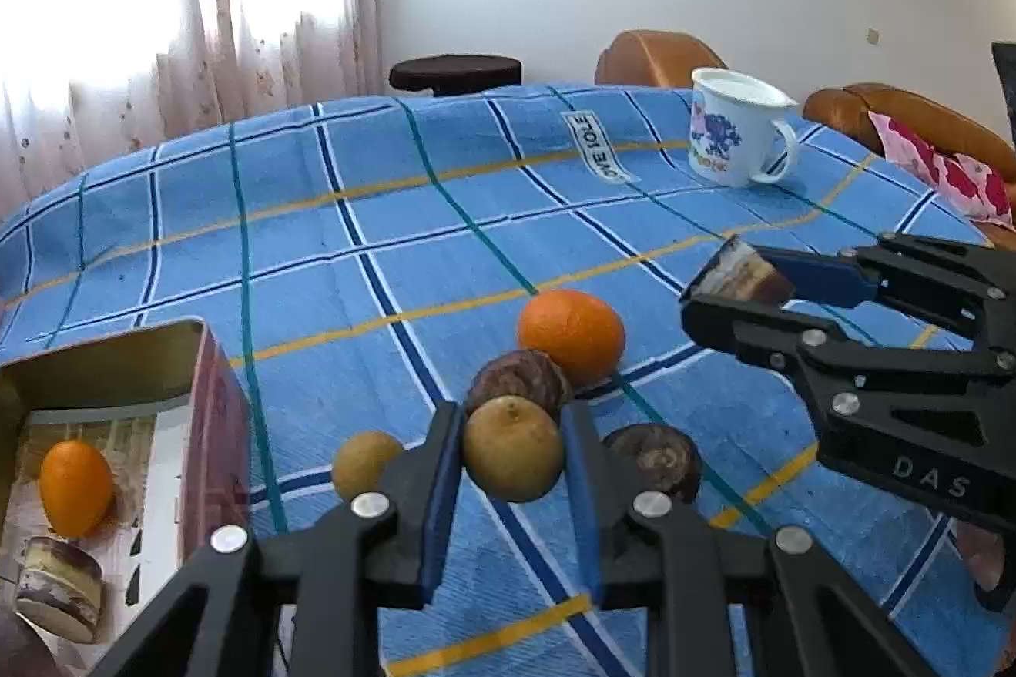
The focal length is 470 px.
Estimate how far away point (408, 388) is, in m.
0.20
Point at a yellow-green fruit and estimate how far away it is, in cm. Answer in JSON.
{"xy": [514, 446], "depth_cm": 10.4}
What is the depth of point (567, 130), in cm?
40.7
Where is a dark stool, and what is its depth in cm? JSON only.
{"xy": [441, 74], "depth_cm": 183.0}
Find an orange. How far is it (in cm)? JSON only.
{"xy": [565, 324], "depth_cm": 18.8}
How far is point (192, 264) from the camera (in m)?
0.27
